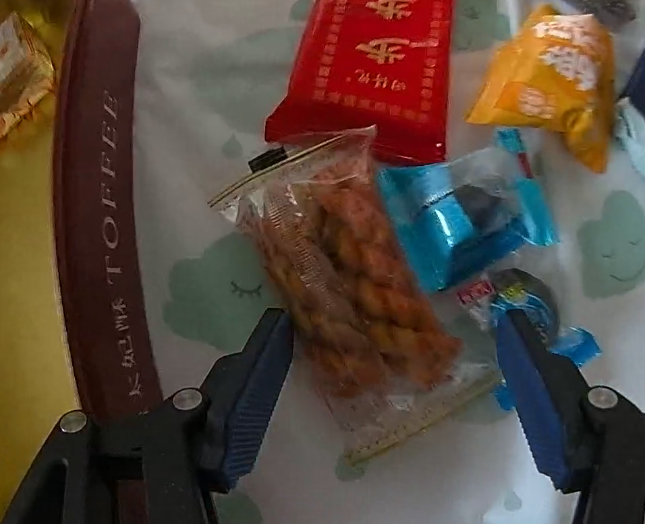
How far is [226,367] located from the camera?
0.09m

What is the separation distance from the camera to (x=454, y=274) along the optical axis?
128 millimetres

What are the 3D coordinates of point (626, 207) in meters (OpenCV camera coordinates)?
(0.131, -0.021, 0.144)

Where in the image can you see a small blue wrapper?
[540,327]

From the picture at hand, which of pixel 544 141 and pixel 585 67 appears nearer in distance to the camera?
pixel 585 67

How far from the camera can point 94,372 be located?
0.10m

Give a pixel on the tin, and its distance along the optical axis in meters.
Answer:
[95, 172], 0.109 meters

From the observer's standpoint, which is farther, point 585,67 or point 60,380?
point 60,380

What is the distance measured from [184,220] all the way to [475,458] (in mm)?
138

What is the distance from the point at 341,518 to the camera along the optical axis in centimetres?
13.8

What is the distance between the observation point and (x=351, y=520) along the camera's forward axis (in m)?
0.14

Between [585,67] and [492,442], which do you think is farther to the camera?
[492,442]

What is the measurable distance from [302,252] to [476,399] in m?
0.08

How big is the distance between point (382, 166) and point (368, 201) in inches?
0.88

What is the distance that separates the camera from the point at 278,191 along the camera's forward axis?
125 mm

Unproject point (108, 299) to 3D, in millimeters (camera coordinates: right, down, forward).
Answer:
(-64, 13, 111)

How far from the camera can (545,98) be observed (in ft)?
0.39

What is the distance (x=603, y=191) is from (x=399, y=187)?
0.10m

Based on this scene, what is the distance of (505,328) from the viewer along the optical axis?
0.10 meters
